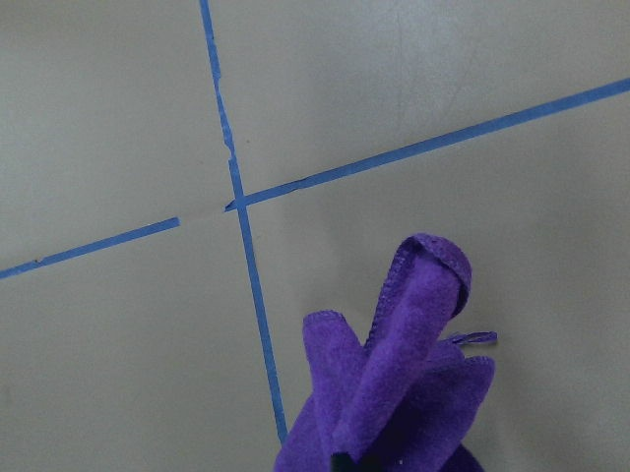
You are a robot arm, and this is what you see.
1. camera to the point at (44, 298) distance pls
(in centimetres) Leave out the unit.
51.2
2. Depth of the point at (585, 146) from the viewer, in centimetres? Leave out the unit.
35.6
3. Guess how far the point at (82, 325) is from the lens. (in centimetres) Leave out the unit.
49.2
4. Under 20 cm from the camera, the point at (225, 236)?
No.
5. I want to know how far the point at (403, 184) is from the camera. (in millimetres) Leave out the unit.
398
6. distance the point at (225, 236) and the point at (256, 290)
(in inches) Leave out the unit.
2.4
